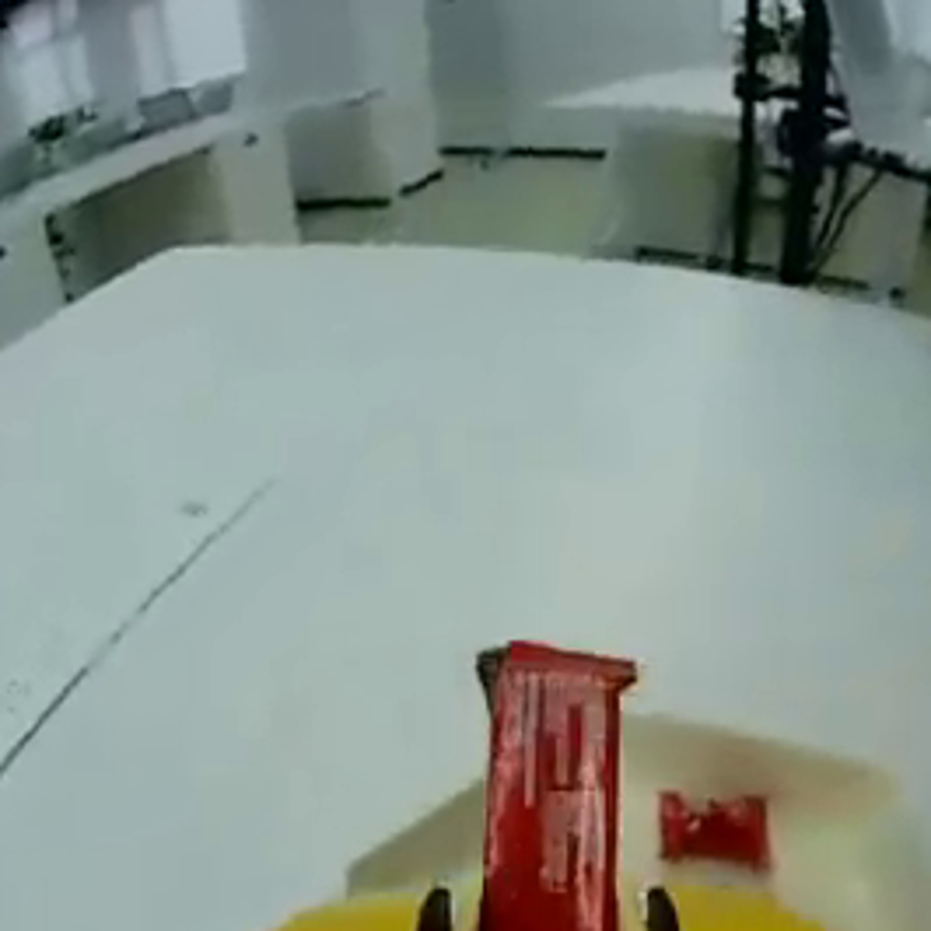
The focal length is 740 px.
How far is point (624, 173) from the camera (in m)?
2.009
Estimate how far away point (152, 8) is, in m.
3.435
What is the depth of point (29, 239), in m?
1.716
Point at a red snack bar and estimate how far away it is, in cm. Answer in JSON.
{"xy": [558, 852], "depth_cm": 13.5}
